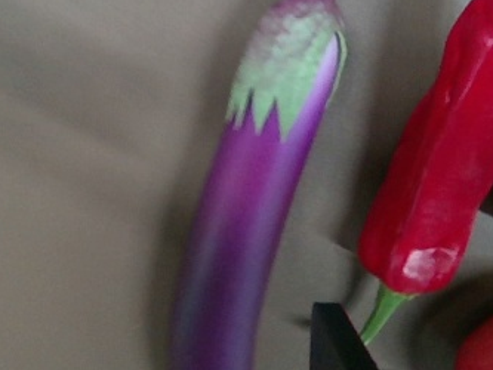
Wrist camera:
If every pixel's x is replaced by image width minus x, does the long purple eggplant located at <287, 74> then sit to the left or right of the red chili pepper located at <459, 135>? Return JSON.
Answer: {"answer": "right"}
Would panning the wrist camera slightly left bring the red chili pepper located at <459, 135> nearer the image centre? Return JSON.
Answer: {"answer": "no"}
